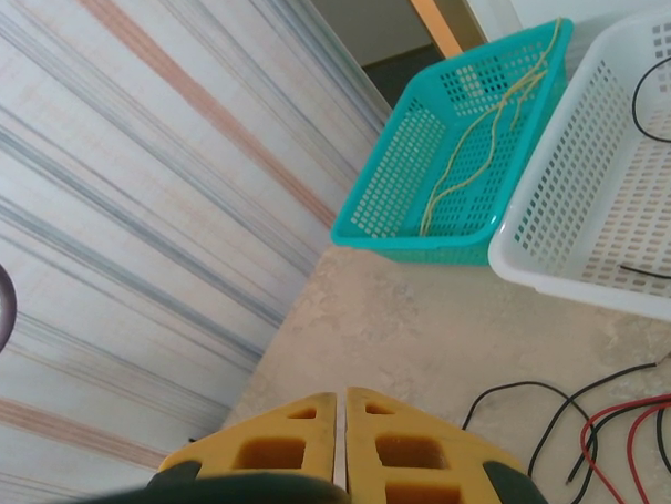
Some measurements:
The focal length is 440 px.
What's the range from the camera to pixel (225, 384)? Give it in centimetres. 78.0
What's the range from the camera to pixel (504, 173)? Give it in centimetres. 61.1
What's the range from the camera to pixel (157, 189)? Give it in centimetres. 68.0
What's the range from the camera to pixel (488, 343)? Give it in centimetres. 48.7
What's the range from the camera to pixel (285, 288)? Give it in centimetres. 83.8
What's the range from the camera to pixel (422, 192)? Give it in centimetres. 69.8
